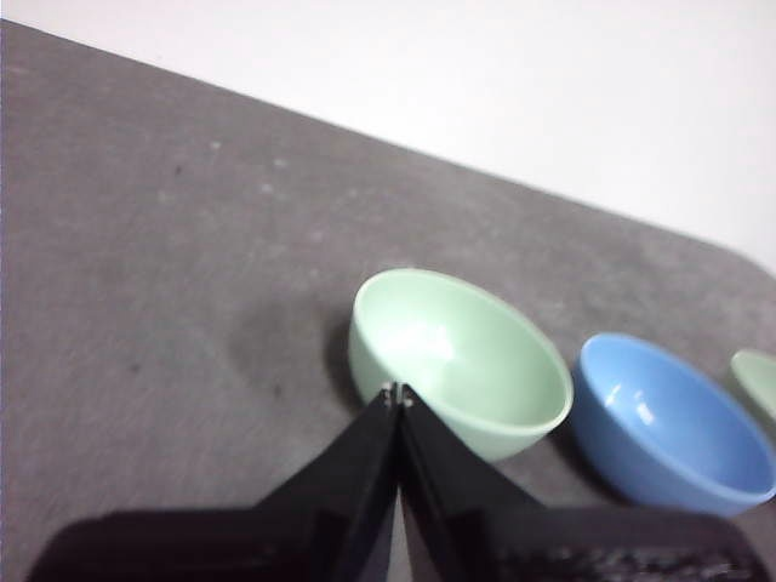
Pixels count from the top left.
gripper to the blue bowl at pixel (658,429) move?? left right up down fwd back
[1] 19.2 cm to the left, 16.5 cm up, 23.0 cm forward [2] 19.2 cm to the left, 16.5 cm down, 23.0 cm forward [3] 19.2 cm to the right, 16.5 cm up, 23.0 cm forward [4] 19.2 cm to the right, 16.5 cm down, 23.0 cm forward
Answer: 4
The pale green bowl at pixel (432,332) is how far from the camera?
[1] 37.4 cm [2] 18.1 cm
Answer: 1
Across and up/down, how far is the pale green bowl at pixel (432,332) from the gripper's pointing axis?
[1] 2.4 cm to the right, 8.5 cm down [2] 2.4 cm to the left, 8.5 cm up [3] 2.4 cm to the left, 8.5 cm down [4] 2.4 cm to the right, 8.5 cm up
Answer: 1
